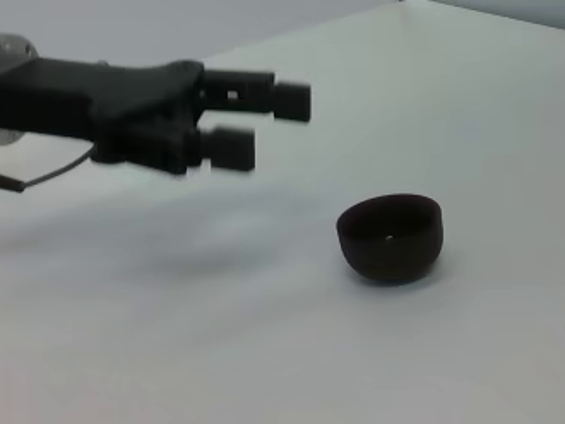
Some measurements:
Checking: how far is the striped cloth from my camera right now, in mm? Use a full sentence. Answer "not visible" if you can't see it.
not visible
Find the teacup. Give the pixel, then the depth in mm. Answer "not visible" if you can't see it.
(391, 238), 481 millimeters
